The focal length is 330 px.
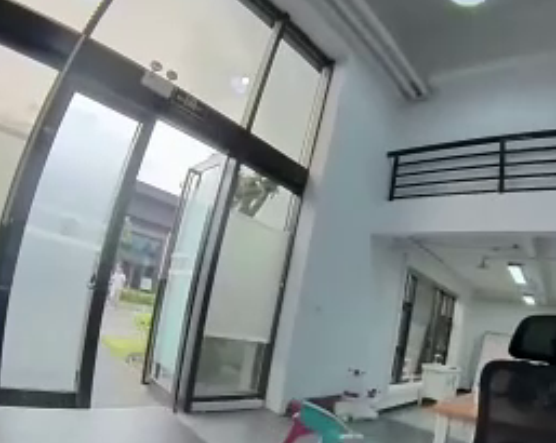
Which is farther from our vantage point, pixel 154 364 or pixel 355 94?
pixel 355 94

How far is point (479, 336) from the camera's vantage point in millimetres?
5992

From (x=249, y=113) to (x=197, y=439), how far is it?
10.250ft

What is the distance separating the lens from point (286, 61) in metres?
3.803

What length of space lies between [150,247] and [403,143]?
357.4cm

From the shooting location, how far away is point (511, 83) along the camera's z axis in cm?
361.8

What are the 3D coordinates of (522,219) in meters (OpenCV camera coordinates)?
(2.553, -0.122, 2.903)

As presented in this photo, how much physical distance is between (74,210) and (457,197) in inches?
149.42

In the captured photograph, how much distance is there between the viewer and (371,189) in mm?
4197

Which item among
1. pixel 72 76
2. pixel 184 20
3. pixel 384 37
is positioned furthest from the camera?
pixel 384 37

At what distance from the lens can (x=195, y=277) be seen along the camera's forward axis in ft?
9.344

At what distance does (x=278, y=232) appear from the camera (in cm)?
351.3

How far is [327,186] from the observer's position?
3.648 metres

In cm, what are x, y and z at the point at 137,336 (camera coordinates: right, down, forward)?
(-138.4, 104.9, 298.8)

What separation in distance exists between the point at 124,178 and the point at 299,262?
5.984ft

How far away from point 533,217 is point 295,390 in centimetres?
314.5

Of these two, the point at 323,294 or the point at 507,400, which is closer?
the point at 507,400

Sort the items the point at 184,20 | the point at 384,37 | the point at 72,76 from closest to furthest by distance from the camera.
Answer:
the point at 72,76, the point at 184,20, the point at 384,37

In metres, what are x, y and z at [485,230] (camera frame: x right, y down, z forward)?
(2.253, 0.022, 3.157)

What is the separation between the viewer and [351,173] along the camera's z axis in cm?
392.8

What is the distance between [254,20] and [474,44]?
289.6cm

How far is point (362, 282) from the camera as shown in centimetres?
396.3

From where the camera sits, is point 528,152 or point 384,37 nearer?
point 528,152
